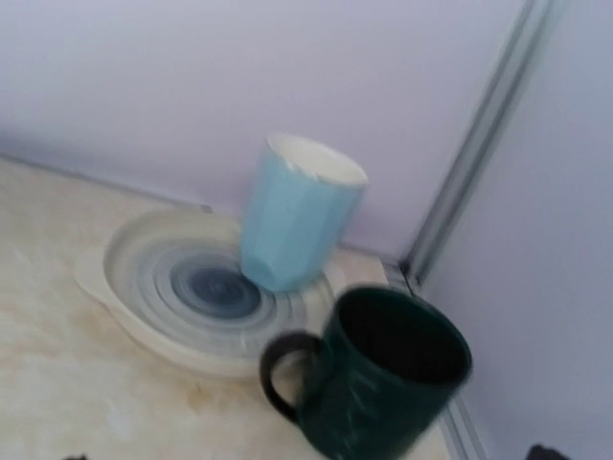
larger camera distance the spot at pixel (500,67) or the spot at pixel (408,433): The spot at pixel (500,67).
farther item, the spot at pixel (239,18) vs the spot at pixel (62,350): The spot at pixel (239,18).
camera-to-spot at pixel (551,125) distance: 41.4 centimeters.
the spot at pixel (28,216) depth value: 38.5 centimeters.
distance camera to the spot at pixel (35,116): 46.7 centimeters.
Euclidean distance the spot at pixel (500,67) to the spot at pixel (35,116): 48.8 centimeters.
